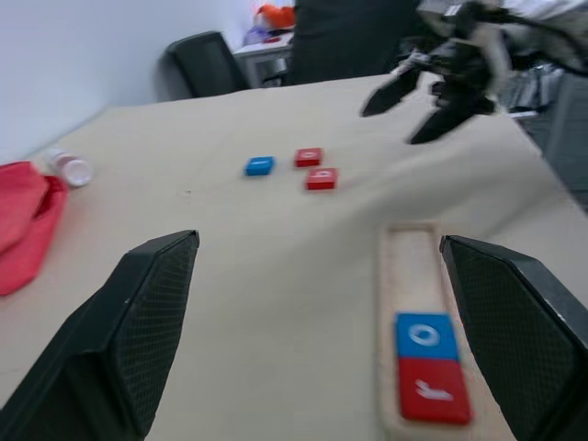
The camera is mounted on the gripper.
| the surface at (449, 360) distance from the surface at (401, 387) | 2.9 cm |
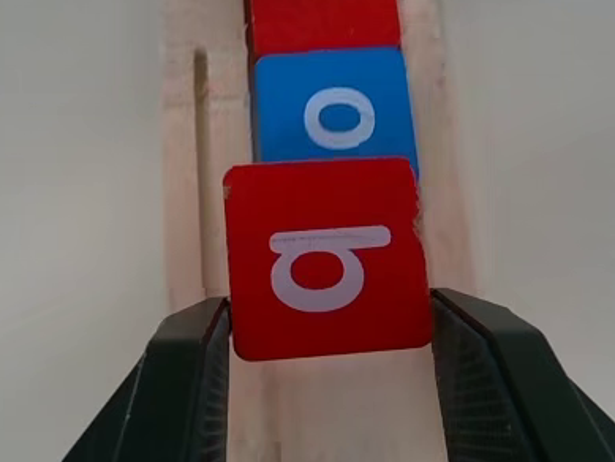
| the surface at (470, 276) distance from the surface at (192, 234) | 5.6 cm |
